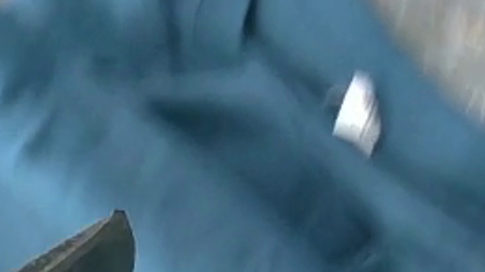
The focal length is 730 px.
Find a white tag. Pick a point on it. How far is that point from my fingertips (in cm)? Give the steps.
Where the fingertips would meet: at (335, 238), depth ~ 14.9 cm
White tag: at (359, 125), depth ~ 22.4 cm
Forward = object depth - fingertip depth = 22.4 - 14.9 = 7.5 cm
Right of the fingertips ~ 0.6 cm
Down from the fingertips ~ -2.4 cm
Straight-line distance = sqrt(forward**2 + right**2 + down**2) = sqrt(7.5**2 + 0.6**2 + (-2.4)**2) = 7.9 cm
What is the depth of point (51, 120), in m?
0.20
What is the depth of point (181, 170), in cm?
20.4
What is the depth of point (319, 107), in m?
0.23
